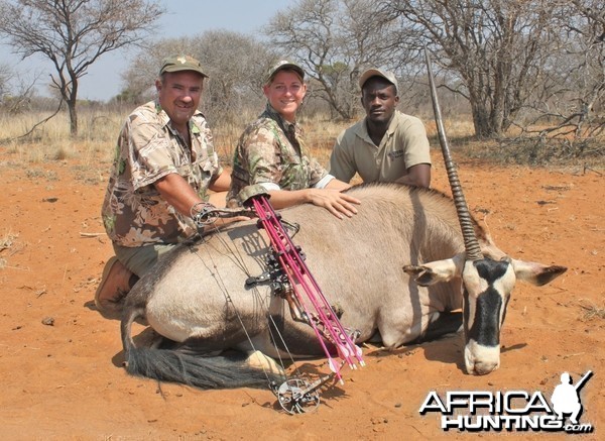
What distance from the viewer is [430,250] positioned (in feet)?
15.0

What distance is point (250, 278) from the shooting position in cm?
403

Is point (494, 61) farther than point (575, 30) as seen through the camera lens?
Yes

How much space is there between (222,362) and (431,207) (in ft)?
6.13

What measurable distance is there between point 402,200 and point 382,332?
3.20ft

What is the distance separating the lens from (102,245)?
7.27m

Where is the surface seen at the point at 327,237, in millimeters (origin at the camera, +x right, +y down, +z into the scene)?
(168, 117, 4371)

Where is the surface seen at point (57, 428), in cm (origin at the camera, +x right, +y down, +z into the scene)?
(-121, 103, 317)

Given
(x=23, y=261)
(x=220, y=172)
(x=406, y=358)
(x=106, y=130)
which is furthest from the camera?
(x=106, y=130)

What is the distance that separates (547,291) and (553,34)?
9988 mm

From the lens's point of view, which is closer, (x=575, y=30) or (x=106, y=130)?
(x=575, y=30)

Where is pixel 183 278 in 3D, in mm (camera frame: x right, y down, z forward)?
(-749, 360, 4027)

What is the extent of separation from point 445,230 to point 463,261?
0.41 meters

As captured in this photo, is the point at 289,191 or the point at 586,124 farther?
the point at 586,124

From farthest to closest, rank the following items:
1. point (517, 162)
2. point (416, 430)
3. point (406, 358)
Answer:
point (517, 162) > point (406, 358) > point (416, 430)

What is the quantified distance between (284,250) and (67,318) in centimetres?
243

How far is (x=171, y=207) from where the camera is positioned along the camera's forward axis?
492 centimetres

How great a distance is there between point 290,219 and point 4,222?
5.04 metres

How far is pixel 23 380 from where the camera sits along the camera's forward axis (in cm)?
398

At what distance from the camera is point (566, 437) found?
9.95 feet

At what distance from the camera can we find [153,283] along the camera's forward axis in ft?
13.3

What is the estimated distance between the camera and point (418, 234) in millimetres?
4574

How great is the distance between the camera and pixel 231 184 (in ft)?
17.5
